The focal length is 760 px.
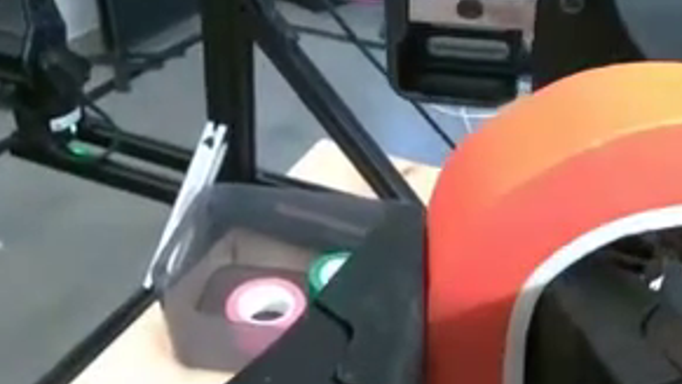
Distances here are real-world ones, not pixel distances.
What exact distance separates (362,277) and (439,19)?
11.3 centimetres

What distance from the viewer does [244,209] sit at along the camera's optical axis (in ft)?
2.29

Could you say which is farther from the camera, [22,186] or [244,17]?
[22,186]

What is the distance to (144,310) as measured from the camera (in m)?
0.65

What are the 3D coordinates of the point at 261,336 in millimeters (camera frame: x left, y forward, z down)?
(57, 572, 103)

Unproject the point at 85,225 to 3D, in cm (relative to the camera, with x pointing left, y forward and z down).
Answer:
(69.8, 215.4, 8.7)

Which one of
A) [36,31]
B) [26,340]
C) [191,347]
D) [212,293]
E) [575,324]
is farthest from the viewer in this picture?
[26,340]

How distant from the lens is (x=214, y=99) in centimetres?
67.8

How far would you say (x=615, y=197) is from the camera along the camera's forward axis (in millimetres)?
75

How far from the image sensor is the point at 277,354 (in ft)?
0.22

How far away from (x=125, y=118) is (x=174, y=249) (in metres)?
2.21

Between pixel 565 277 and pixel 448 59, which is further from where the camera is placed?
pixel 448 59

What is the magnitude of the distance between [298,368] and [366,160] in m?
0.59

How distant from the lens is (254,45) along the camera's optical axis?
65.0 centimetres

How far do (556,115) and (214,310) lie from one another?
58.0 cm

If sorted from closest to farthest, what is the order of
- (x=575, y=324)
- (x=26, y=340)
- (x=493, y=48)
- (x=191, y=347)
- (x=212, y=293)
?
(x=575, y=324) → (x=493, y=48) → (x=191, y=347) → (x=212, y=293) → (x=26, y=340)

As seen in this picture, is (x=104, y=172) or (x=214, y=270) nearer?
(x=214, y=270)

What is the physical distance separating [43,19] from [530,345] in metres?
0.81

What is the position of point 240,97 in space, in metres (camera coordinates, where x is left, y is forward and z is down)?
(0.087, 0.669, -0.085)

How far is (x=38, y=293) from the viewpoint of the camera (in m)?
1.92

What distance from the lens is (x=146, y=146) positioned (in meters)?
0.83

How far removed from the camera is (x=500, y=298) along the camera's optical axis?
79mm

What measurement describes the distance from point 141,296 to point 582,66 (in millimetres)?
564
